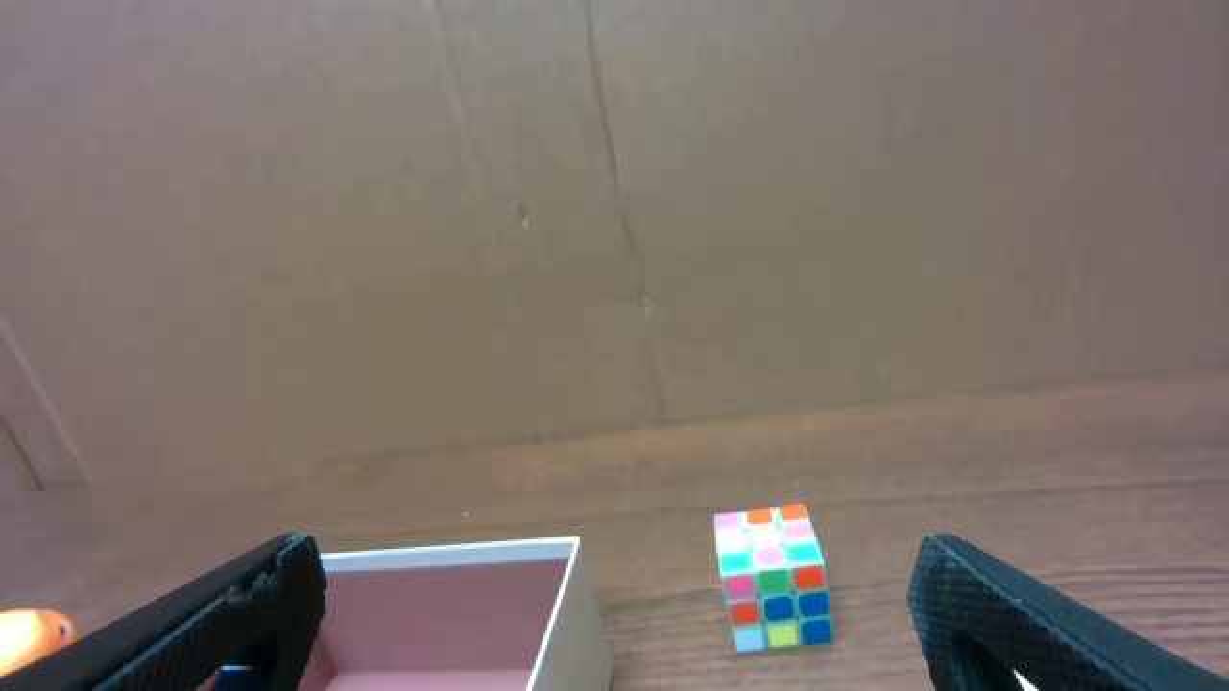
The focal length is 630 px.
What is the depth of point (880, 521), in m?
0.440
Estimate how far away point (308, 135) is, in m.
0.614
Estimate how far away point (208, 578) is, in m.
0.076
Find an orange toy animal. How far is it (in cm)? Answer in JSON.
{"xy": [35, 630], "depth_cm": 42.6}
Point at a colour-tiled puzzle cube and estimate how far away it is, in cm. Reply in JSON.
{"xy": [771, 555], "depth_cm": 34.6}
